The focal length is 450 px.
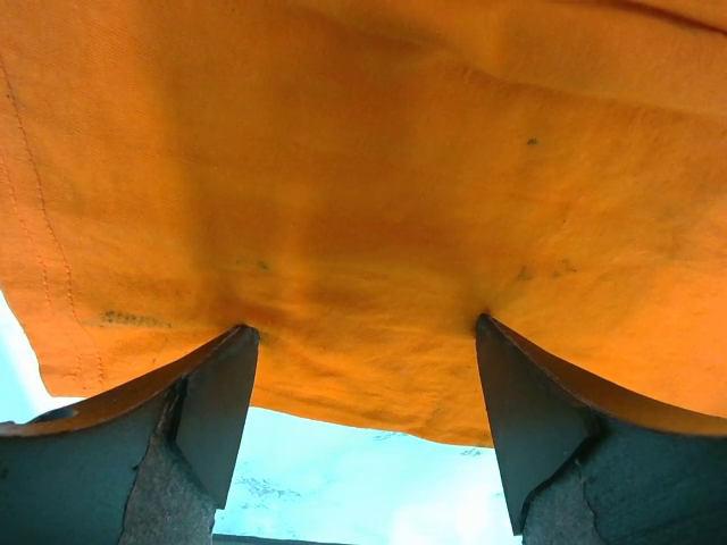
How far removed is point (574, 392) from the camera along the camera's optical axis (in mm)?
85

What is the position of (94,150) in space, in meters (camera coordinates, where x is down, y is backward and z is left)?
(-0.030, -0.107, 0.067)

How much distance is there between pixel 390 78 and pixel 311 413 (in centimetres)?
13.9

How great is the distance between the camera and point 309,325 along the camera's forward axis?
0.492 feet

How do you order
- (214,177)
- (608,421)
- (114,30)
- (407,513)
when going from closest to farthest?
(608,421), (114,30), (214,177), (407,513)

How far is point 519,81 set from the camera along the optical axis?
0.097m

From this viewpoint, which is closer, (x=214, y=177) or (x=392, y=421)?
(x=214, y=177)

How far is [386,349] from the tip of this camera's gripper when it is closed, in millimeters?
15

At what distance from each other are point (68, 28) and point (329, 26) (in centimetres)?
5.3

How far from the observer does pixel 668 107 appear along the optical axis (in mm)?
101

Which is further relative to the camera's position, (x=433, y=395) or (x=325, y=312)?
(x=433, y=395)

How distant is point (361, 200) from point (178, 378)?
6.1 cm

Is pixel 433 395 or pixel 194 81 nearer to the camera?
pixel 194 81

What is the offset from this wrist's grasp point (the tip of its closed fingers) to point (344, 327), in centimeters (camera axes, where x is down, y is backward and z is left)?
(-0.1, -0.2, 0.7)

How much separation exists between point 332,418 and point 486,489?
0.110 m

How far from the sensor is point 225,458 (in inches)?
4.57

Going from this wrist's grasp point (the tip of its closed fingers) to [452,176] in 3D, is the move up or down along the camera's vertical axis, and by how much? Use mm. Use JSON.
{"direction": "up", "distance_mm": 43}

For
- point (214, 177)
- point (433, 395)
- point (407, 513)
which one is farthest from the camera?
point (407, 513)

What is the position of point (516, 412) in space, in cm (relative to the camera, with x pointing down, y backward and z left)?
(3.4, -10.8, -3.5)

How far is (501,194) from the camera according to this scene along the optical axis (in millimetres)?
117

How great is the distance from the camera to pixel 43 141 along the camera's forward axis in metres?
0.106

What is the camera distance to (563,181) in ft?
0.374

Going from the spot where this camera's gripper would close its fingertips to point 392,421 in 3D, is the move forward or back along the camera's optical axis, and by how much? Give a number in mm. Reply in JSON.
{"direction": "forward", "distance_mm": 43}

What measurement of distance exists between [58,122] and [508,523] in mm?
302

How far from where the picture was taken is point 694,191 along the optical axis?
4.57 inches

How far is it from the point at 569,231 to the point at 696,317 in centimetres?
6.5

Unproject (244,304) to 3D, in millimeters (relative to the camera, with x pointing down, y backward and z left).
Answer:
(10, -143, 40)
